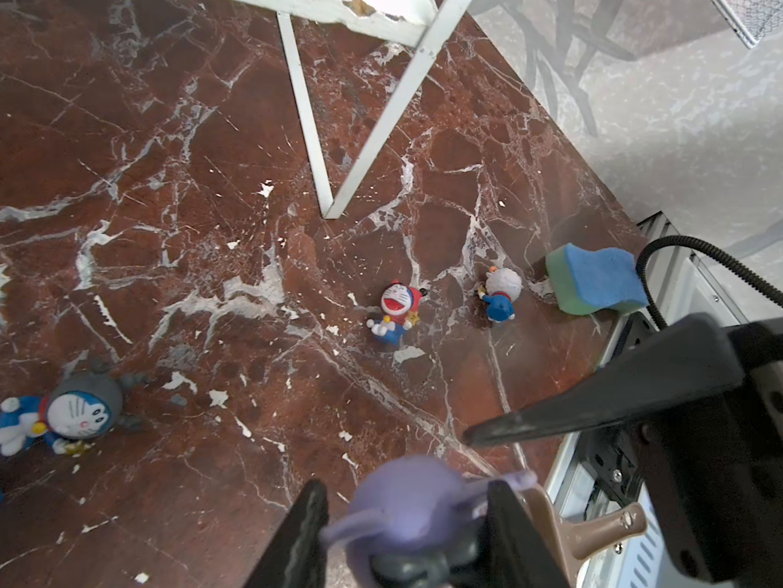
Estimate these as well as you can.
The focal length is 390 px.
Input: Taking the blue-green sponge as the fixed target, in which direction, right or left, must the purple pointed-eared toy travel within the frame?
Options: left | right
Output: right
Input: In this gripper camera view, is the blue-green sponge too wide to fit between fingers that open to 100 millimetres?
Options: No | Yes
Output: No
Input: The purple pointed-eared toy remains still. In the picture, must the blue-green sponge travel down or up to get to it?
Options: up | down
Output: down
